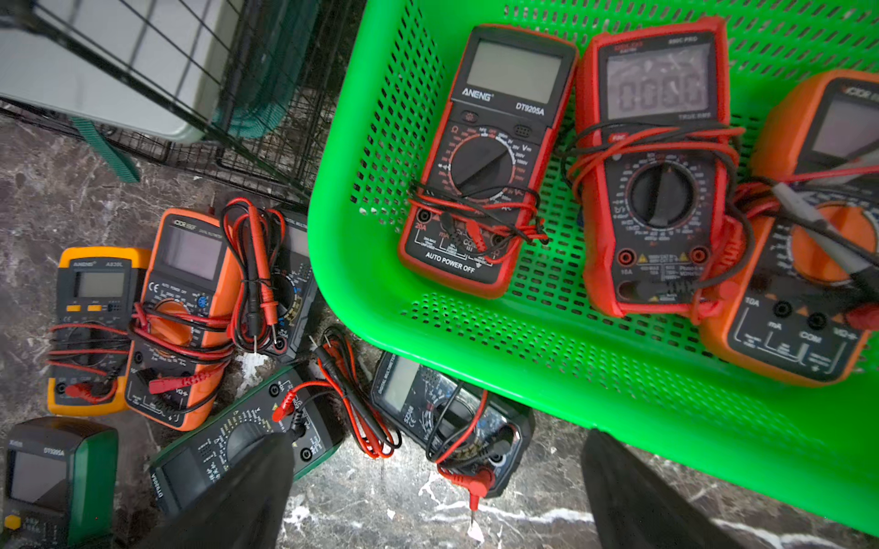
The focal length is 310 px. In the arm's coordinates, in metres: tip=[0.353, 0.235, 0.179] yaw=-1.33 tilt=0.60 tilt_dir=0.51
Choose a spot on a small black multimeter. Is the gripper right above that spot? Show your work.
Small black multimeter: pixel (413, 391)
Spot straight below the gripper: (467, 377)
Error right in the image: about -0.041 m
Error up in the image: about -0.015 m
Image right, in the arm's axes = (cos(yaw), sin(yaw)) = (cos(-1.33), sin(-1.33)) = (0.238, -0.971)
Image up, in the arm's axes = (-sin(yaw), cos(yaw)) = (0.971, 0.238)
Move = error right * image right + error up * image up = -0.041 * (0.238, -0.971) + (-0.015) * (0.971, 0.238) = (-0.024, 0.036) m
Goal = tip + move = (0.353, 0.235) + (-0.024, 0.036) = (0.329, 0.271) m
Length of the move = sqrt((-0.024)^2 + 0.036^2) = 0.043 m
Lined up (within 0.02 m)? 0.043 >= 0.02, so no
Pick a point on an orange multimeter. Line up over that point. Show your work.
Orange multimeter: pixel (181, 351)
Spot straight below the gripper: (467, 377)
Error right in the image: about -0.228 m
Error up in the image: about 0.009 m
Image right, in the arm's axes = (cos(yaw), sin(yaw)) = (cos(-1.33), sin(-1.33)) = (0.238, -0.971)
Image up, in the arm's axes = (-sin(yaw), cos(yaw)) = (0.971, 0.238)
Move = error right * image right + error up * image up = -0.228 * (0.238, -0.971) + 0.009 * (0.971, 0.238) = (-0.046, 0.224) m
Goal = tip + move = (0.353, 0.235) + (-0.046, 0.224) = (0.307, 0.459) m
Length of the move = sqrt((-0.046)^2 + 0.224^2) = 0.229 m
Lined up already (within 0.02 m)? 0.229 >= 0.02, so no
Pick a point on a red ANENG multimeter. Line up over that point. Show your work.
Red ANENG multimeter: pixel (474, 197)
Spot straight below the gripper: (467, 377)
Error right in the image: about 0.005 m
Error up in the image: about 0.116 m
Image right, in the arm's axes = (cos(yaw), sin(yaw)) = (cos(-1.33), sin(-1.33)) = (0.238, -0.971)
Image up, in the arm's axes = (-sin(yaw), cos(yaw)) = (0.971, 0.238)
Move = error right * image right + error up * image up = 0.005 * (0.238, -0.971) + 0.116 * (0.971, 0.238) = (0.114, 0.023) m
Goal = tip + move = (0.353, 0.235) + (0.114, 0.023) = (0.467, 0.258) m
Length of the move = sqrt(0.114^2 + 0.023^2) = 0.116 m
Lined up already (within 0.02 m)? 0.116 >= 0.02, so no
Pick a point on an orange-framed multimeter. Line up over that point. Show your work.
Orange-framed multimeter: pixel (102, 273)
Spot straight below the gripper: (467, 377)
Error right in the image: about -0.332 m
Error up in the image: about 0.069 m
Image right, in the arm's axes = (cos(yaw), sin(yaw)) = (cos(-1.33), sin(-1.33)) = (0.238, -0.971)
Image up, in the arm's axes = (-sin(yaw), cos(yaw)) = (0.971, 0.238)
Move = error right * image right + error up * image up = -0.332 * (0.238, -0.971) + 0.069 * (0.971, 0.238) = (-0.012, 0.339) m
Goal = tip + move = (0.353, 0.235) + (-0.012, 0.339) = (0.341, 0.574) m
Length of the move = sqrt((-0.012)^2 + 0.339^2) = 0.339 m
Lined up already (within 0.02 m)? 0.339 >= 0.02, so no
